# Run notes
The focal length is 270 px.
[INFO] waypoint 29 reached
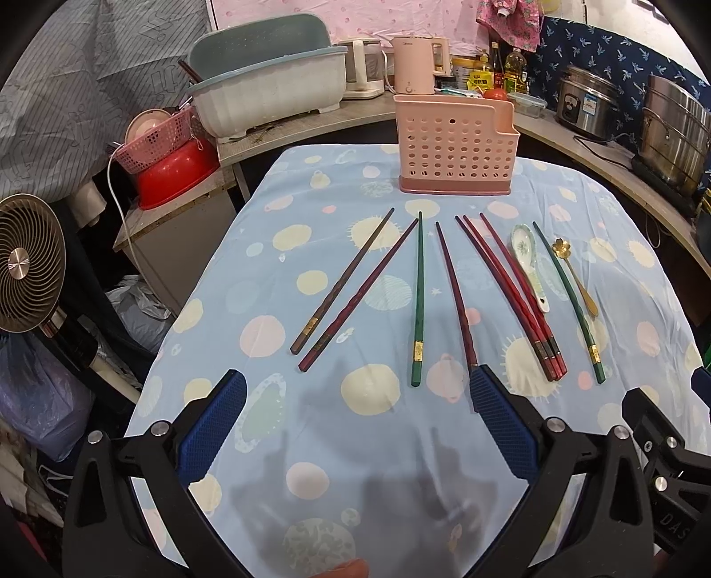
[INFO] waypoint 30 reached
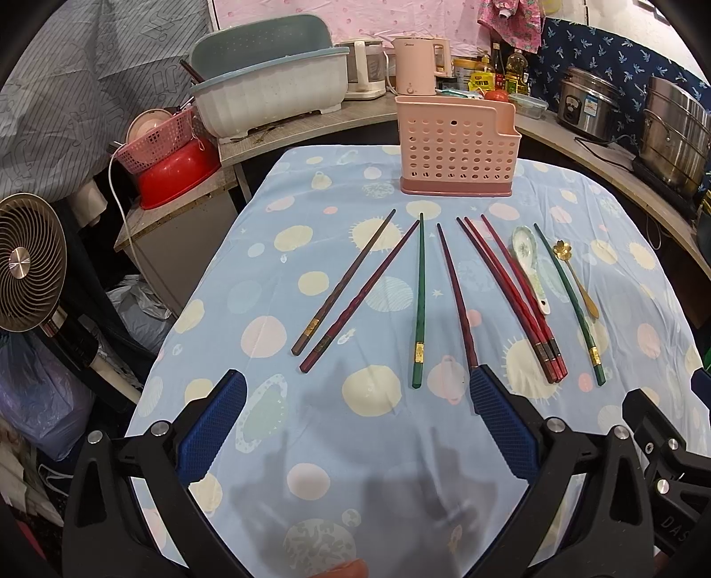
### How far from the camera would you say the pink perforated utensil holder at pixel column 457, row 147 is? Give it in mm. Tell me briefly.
331 mm.

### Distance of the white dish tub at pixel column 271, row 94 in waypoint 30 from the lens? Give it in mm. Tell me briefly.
499 mm from the camera.

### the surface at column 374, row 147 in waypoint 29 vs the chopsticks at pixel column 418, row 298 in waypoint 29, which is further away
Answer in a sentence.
That would be the surface at column 374, row 147 in waypoint 29.

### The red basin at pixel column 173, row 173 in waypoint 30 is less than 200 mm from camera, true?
No.

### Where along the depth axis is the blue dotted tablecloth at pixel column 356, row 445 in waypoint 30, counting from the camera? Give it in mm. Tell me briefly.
Estimated at 177 mm.

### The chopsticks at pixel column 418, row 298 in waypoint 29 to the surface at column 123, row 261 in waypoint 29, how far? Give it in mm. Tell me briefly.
Estimated: 875 mm.

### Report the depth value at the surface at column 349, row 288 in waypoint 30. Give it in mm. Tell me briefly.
Roughly 284 mm from the viewpoint.

